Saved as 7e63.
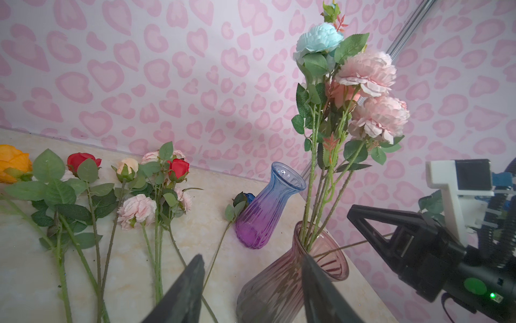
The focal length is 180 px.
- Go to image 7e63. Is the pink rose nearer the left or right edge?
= left
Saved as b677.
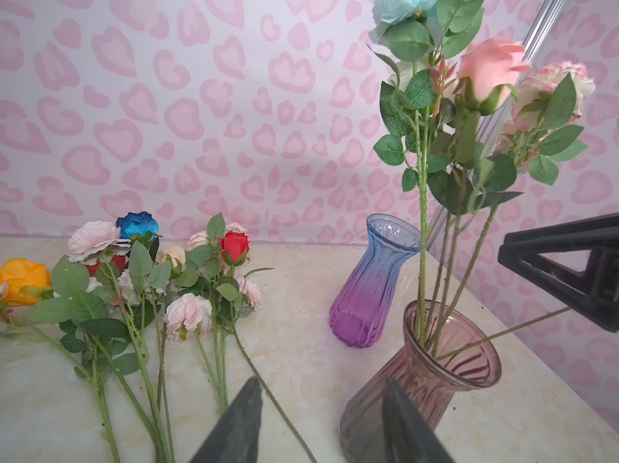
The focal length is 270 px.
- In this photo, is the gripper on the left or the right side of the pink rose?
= left
